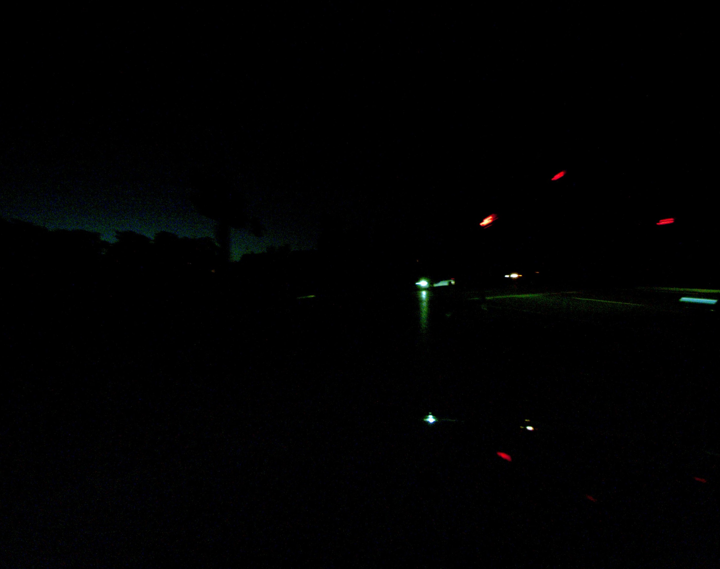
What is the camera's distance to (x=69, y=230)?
39990 millimetres

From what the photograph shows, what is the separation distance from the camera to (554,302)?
1223 centimetres

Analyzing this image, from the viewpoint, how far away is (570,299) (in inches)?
496

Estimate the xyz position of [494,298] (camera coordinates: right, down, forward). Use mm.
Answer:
(7908, 643, 15054)

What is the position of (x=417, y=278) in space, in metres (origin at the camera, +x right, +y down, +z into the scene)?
(8.90, -1.46, 40.44)

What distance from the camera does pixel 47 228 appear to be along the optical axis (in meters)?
40.6

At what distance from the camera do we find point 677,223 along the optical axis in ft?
42.5

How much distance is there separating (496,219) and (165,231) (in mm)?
76034

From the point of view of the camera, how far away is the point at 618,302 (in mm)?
10884

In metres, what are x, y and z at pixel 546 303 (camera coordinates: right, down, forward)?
(8.71, 0.78, 11.87)

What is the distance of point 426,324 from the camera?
29.0 ft

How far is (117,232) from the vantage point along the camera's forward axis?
37526 mm

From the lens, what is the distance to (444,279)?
2682 cm

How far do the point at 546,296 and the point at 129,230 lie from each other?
181 ft
